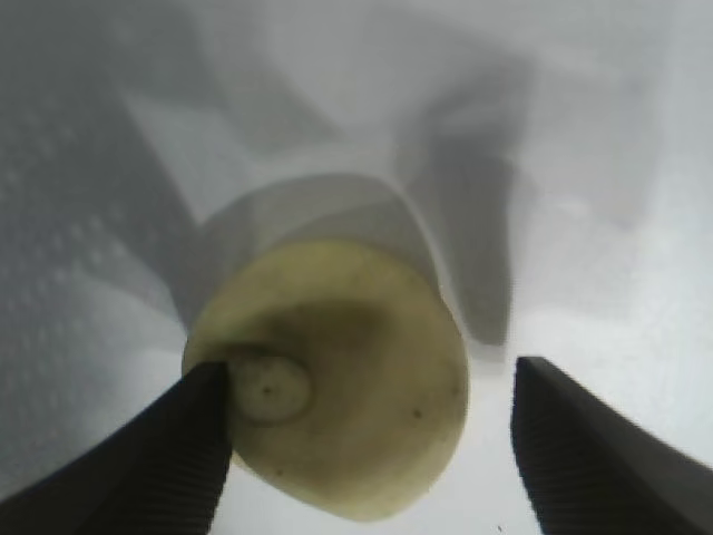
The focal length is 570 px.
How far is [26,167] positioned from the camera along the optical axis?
142 mm

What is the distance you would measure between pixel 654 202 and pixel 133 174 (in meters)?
0.12

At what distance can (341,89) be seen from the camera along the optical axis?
0.13 metres

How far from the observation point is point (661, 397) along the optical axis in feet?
0.49

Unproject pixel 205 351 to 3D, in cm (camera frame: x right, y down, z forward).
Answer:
(-3.3, 2.1, 12.3)

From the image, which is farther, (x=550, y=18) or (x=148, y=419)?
(x=550, y=18)

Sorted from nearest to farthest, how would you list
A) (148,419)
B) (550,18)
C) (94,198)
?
1. (148,419)
2. (550,18)
3. (94,198)

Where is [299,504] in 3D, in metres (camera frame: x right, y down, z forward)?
(-0.019, 0.076, 0.175)

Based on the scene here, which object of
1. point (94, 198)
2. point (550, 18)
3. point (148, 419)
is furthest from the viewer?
point (94, 198)

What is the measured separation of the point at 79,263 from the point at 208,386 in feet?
0.22

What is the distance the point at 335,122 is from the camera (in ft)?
0.43

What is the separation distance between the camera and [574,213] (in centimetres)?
13.5

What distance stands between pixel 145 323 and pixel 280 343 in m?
0.05

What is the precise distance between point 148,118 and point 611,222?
111mm

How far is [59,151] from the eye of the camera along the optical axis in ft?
0.46

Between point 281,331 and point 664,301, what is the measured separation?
0.306 feet

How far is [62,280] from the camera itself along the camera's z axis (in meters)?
0.15

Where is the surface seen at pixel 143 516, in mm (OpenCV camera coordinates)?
(-29, 36, 78)

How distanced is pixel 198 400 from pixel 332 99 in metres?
0.07

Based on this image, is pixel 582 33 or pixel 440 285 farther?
pixel 440 285

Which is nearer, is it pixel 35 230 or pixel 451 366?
pixel 451 366

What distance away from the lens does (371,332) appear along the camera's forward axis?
121 millimetres

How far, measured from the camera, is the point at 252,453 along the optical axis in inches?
4.82
